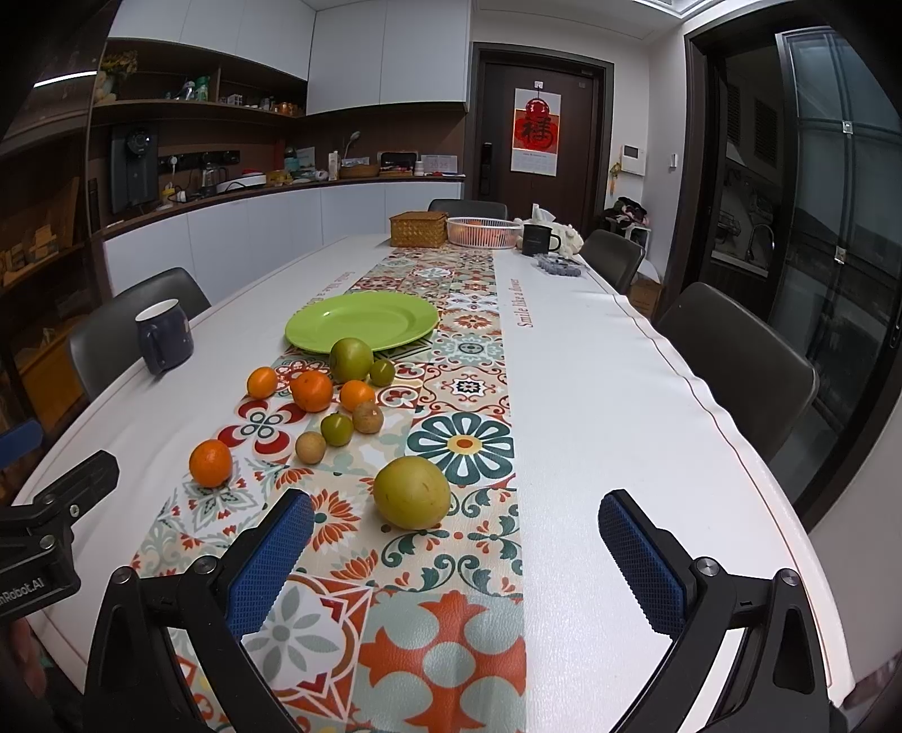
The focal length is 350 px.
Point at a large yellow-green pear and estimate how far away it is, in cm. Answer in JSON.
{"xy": [412, 492], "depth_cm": 20.1}
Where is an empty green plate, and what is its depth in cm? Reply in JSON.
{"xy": [362, 321], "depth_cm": 49.6}
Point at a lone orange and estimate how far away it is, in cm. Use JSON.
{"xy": [210, 463], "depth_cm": 21.6}
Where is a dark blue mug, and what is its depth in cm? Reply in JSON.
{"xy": [164, 335], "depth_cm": 35.1}
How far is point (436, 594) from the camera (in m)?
0.18
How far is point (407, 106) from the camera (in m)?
1.58
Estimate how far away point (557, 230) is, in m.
1.03
